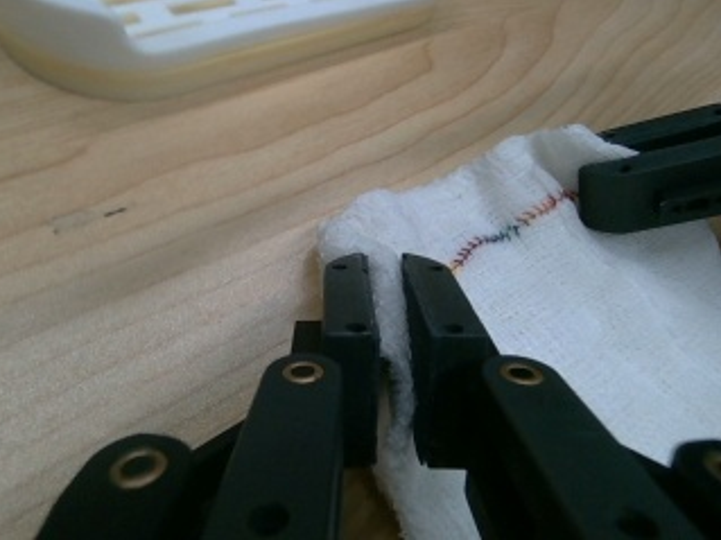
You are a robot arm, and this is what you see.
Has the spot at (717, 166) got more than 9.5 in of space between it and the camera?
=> Nope.
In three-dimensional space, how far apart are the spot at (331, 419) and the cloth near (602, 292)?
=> 3.7 in.
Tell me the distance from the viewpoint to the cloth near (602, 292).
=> 5.0 in.
